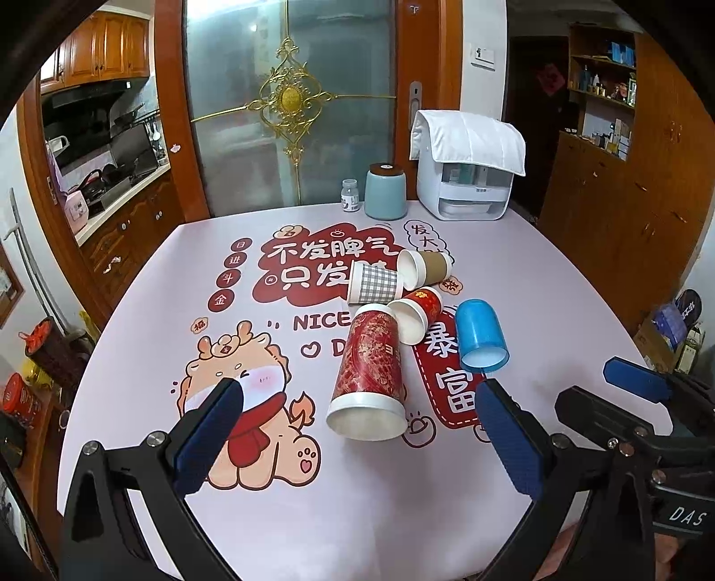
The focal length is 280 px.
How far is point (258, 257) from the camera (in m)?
0.595
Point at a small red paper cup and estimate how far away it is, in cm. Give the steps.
Position in the image: (415, 311)
Opposite edges: (411, 292), (425, 335)
Apparent size = √((425 − 411)² + (335 − 292)²) = 45 px
Real size ≈ 6.6 cm
Distance from the camera = focal length × real size / apparent size = 280 × 6.6 / 45 = 41.1 cm
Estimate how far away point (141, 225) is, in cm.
137.3
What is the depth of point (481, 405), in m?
0.104
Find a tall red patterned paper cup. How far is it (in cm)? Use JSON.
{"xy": [356, 420], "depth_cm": 32.1}
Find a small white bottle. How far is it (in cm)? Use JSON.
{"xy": [348, 196], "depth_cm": 72.8}
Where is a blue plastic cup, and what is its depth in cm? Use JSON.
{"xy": [480, 338], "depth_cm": 34.4}
